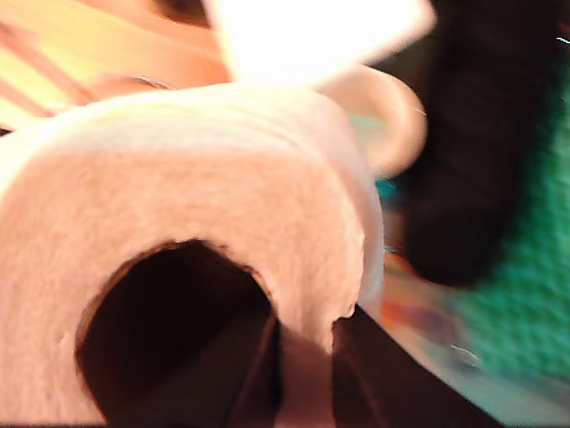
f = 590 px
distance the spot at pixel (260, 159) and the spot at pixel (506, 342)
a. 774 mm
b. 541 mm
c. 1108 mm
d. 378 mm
d. 378 mm
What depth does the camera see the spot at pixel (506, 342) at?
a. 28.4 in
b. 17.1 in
b. 17.1 in
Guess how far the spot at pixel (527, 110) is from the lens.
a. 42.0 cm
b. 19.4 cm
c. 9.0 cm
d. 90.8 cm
a. 42.0 cm
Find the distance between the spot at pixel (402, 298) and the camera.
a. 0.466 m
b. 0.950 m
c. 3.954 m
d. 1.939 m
a. 0.466 m
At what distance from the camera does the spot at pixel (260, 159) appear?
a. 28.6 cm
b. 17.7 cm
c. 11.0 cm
c. 11.0 cm
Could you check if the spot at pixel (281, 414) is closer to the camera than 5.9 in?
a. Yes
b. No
a. Yes
